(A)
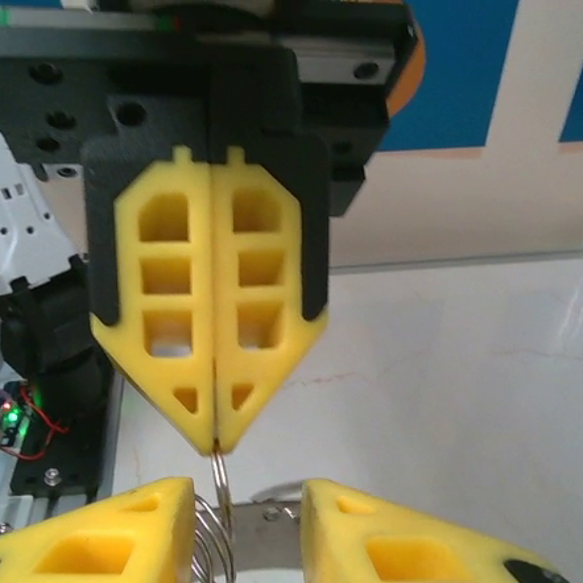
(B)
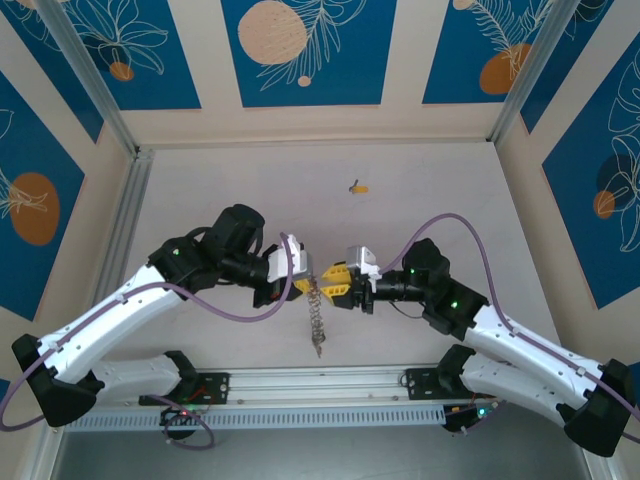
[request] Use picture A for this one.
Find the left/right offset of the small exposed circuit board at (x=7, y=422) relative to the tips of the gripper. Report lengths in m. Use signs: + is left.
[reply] +0.21
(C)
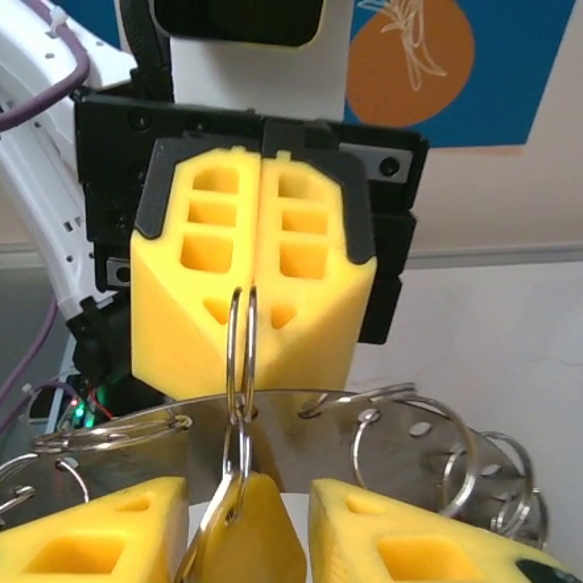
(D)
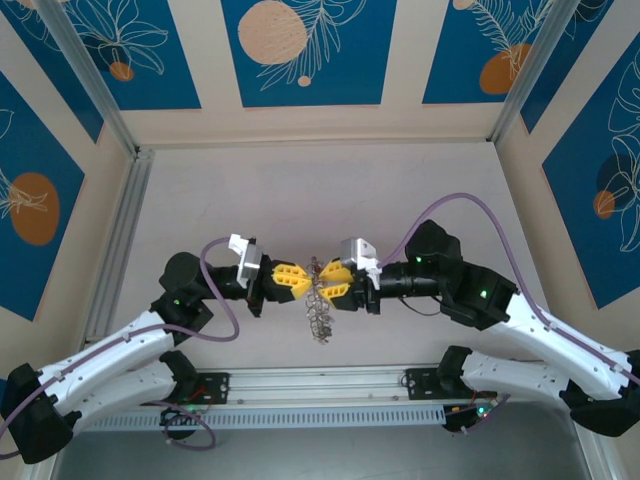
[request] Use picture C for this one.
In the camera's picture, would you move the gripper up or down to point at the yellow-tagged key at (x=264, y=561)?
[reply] down
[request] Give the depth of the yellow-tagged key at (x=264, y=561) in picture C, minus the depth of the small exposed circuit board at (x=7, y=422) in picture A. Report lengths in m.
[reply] -0.36
